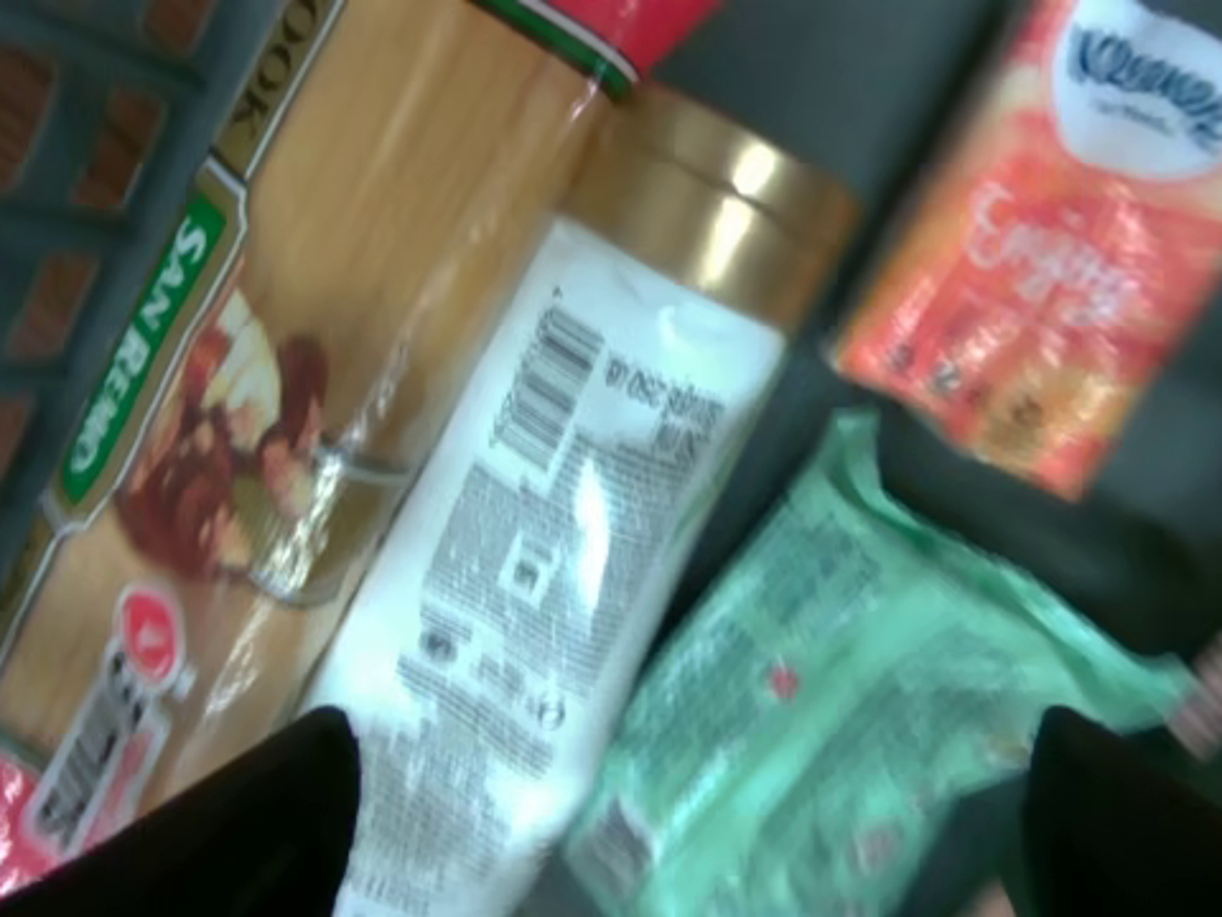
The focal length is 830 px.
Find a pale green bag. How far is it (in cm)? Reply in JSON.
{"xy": [869, 663], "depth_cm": 15.6}
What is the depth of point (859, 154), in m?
0.161
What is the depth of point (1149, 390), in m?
0.159
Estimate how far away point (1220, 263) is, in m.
0.132
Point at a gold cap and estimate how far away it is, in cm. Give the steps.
Pixel: (734, 217)
Endpoints: (596, 141), (827, 270)
Size in the image = √((827 - 596)² + (270 - 141)²) = 265 px
Physical size ≈ 4.4 cm
Depth = focal length × physical size / size in the image = 830 × 4.4 / 265 = 13.8 cm
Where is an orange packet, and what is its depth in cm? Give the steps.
Pixel: (1141, 136)
Endpoints: (952, 161), (1200, 308)
Size in the image = √((1200 - 952)² + (308 - 161)²) = 288 px
Physical size ≈ 4.7 cm
Depth = focal length × physical size / size in the image = 830 × 4.7 / 288 = 13.5 cm
